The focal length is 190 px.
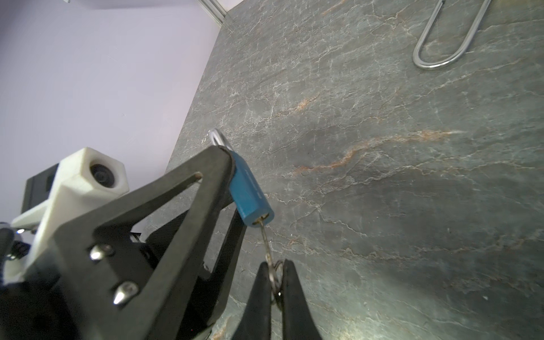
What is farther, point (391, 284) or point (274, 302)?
point (391, 284)

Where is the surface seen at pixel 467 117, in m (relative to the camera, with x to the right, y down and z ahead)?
(0.171, -0.038, 0.170)

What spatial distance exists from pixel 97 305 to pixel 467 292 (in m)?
0.219

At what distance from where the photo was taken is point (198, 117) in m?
0.518

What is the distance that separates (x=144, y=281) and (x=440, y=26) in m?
0.326

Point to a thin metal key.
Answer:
[264,235]

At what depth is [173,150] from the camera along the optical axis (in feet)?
1.795

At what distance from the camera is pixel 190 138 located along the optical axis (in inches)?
20.01

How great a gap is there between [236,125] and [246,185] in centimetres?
31.4

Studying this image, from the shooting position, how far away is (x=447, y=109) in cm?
18.1

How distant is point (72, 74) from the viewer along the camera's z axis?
0.430m

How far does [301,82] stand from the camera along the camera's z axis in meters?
0.314

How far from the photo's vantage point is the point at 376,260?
179mm

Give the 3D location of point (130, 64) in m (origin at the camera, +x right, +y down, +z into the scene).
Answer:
(-0.382, -0.243, 0.502)

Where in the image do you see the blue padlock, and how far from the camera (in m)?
(250, 188), 0.095 m

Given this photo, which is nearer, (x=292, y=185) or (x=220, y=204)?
(x=220, y=204)

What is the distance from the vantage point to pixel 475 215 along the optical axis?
14.9 cm

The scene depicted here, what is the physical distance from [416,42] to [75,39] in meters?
0.661

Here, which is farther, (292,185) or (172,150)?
(172,150)
